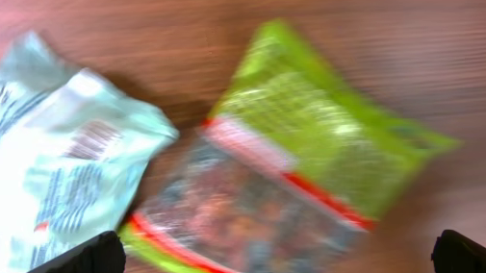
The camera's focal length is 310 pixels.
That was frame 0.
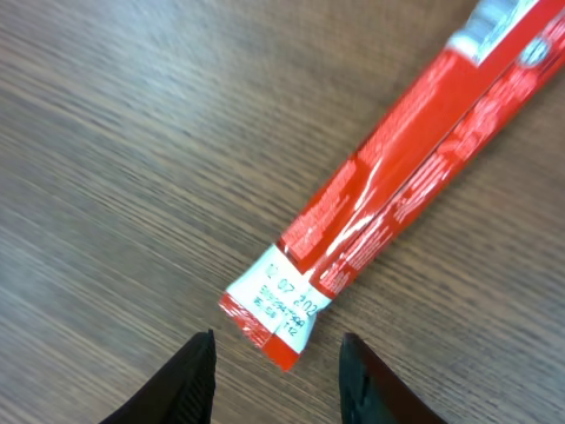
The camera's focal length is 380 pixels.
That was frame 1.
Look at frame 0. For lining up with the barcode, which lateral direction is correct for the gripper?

Left

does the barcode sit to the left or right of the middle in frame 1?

Right

